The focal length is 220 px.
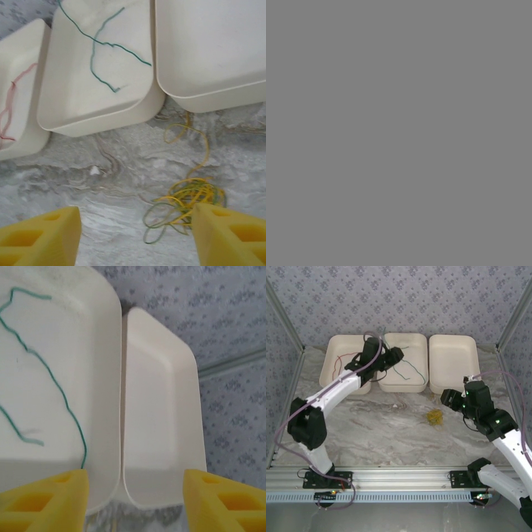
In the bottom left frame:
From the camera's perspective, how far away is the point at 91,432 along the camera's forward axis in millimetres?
354

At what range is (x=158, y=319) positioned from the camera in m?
0.506

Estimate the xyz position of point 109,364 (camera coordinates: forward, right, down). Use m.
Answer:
(0.364, -0.039, -0.057)

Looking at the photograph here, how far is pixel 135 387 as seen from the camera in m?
0.481

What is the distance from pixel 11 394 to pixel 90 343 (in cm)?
17.3

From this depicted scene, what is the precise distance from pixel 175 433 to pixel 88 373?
0.274m

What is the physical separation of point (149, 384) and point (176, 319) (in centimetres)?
16.4

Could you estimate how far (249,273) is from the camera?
0.392 meters

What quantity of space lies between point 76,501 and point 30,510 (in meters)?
0.015

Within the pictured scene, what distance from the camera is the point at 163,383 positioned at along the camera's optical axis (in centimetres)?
57.0

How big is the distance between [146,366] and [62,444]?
28.4cm

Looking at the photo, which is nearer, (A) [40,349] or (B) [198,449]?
(A) [40,349]

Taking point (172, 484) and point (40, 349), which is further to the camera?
point (172, 484)

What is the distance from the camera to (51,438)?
0.315 meters

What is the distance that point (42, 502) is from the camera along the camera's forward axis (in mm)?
72

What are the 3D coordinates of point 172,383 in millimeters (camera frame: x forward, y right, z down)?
(587, 105, -41)

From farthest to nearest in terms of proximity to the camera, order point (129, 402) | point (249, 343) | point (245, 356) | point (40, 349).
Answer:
point (245, 356) → point (249, 343) → point (129, 402) → point (40, 349)

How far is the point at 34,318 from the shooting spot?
0.339 metres

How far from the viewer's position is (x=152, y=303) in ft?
1.499

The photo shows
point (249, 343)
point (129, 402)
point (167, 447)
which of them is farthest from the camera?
point (249, 343)

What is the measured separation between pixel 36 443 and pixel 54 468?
4.4 centimetres

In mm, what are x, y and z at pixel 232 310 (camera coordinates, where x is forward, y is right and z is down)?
(487, 223, -198)
